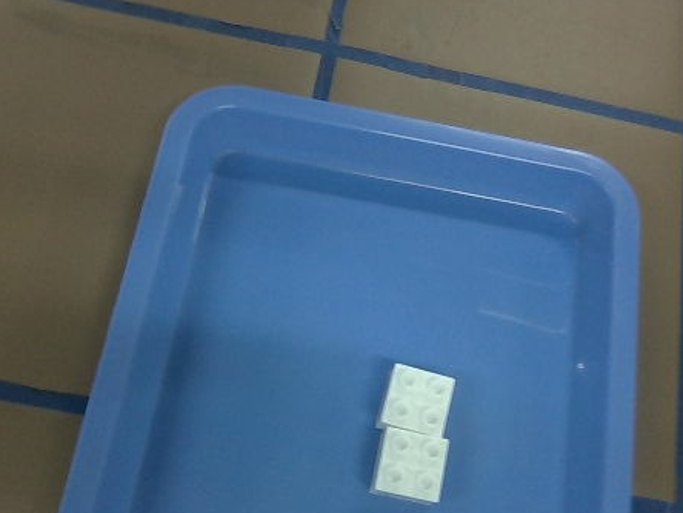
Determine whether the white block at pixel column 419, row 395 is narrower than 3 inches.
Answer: yes
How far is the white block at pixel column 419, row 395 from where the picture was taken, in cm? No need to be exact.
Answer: 36 centimeters
